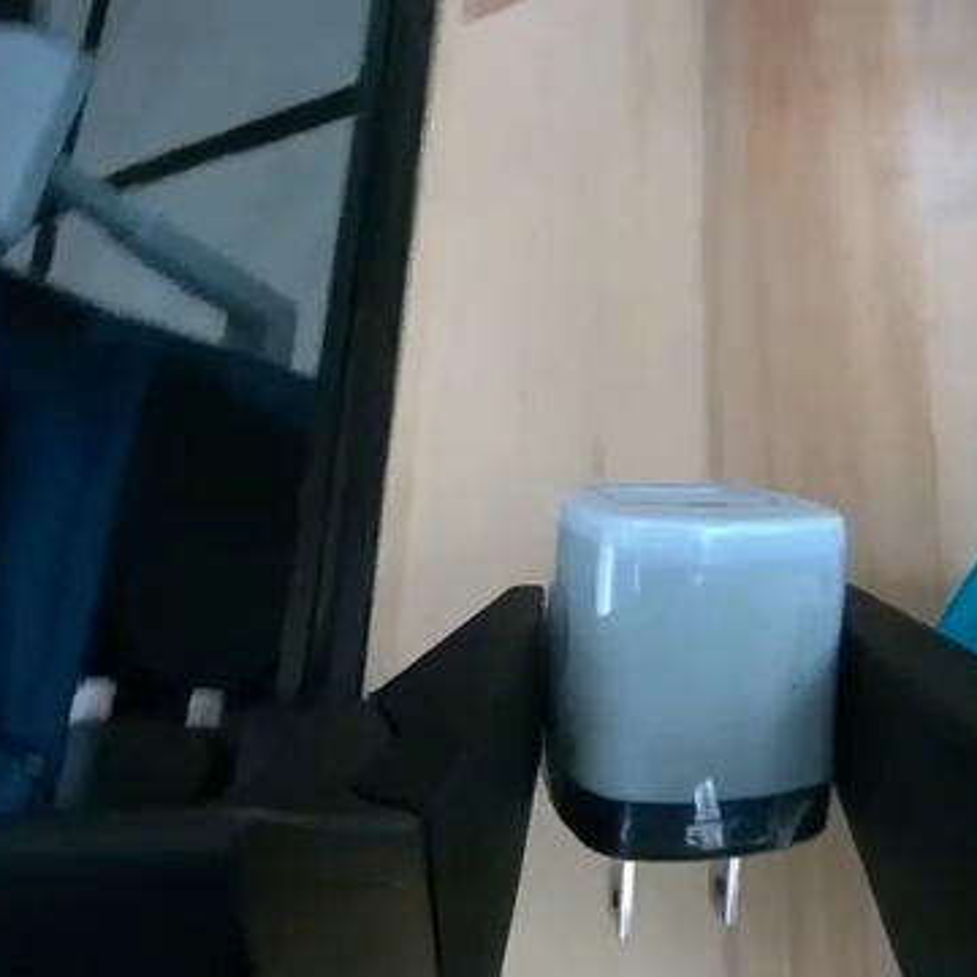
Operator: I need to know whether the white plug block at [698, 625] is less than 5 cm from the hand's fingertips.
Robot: yes
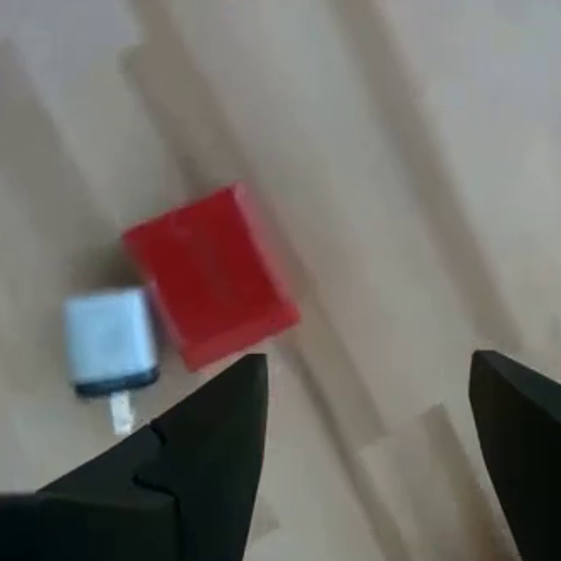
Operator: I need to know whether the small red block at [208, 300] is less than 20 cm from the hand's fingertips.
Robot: yes
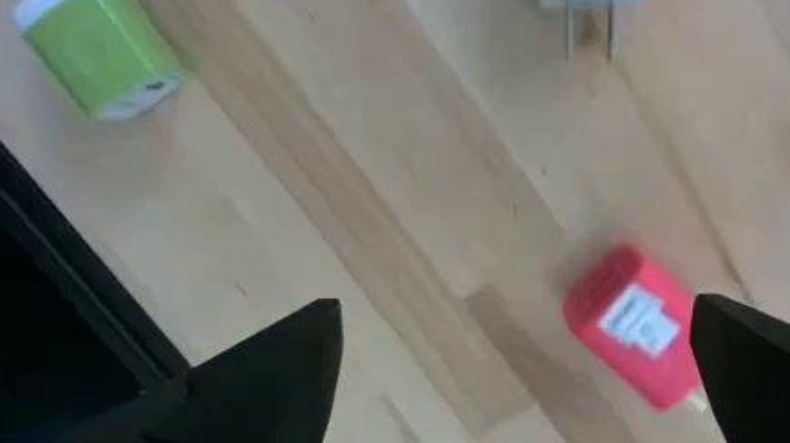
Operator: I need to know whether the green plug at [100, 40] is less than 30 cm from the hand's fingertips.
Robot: yes
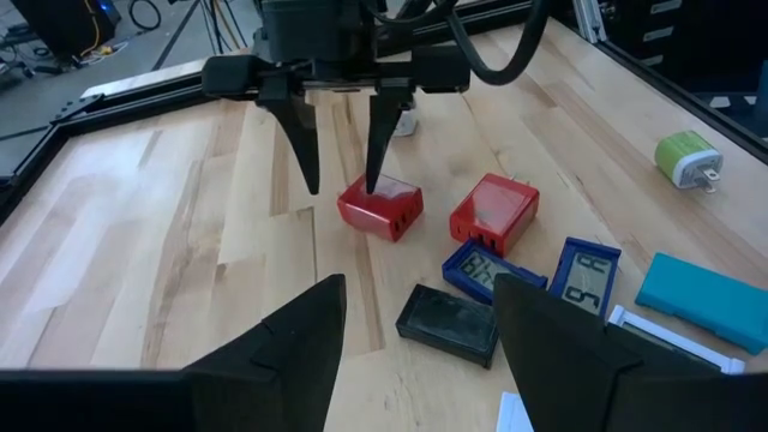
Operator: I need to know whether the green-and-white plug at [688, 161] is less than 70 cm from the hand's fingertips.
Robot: yes
